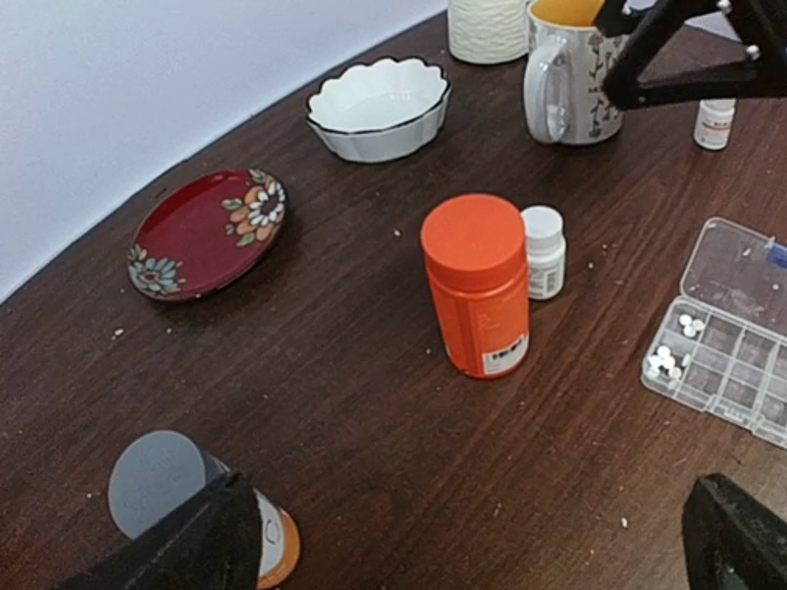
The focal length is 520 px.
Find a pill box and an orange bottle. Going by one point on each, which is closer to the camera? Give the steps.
Pill box: at (776, 310), depth ≈ 31.8 cm
Orange bottle: at (473, 238), depth ≈ 25.1 cm
Depths: 25.1 < 31.8
Closer: orange bottle
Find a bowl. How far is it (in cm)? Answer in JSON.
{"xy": [372, 111], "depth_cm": 51.8}
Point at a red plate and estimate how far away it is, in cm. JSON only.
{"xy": [207, 235], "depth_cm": 42.2}
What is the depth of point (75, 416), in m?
0.310
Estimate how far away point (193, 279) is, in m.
0.389
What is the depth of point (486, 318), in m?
0.265
